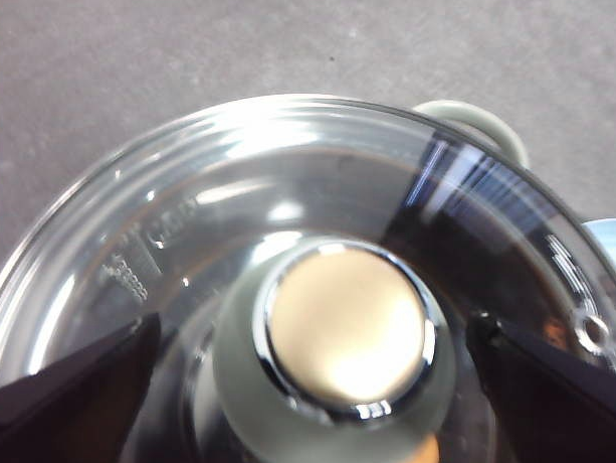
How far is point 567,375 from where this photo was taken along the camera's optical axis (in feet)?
0.30

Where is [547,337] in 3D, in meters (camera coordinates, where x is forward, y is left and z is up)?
(0.197, -0.104, -0.046)

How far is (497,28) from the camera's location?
1.493 ft

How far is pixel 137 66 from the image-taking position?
1.319 ft

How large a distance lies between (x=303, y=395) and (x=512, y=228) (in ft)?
0.46

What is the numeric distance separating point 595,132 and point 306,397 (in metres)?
0.41

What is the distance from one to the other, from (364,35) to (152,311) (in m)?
0.34

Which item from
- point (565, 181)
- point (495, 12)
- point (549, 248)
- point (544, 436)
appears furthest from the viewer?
point (495, 12)

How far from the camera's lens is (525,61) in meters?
0.43

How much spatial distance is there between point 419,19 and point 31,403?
472mm

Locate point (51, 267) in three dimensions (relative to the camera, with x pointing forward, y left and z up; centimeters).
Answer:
(17.4, 9.6, -1.3)

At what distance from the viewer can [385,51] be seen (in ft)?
1.41

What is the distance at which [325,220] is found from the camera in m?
0.24

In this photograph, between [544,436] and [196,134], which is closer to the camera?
[544,436]

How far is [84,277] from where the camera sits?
183mm

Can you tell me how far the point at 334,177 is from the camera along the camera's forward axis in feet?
0.74

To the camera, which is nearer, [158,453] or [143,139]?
[143,139]

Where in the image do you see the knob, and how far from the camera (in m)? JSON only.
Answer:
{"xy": [343, 344], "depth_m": 0.113}
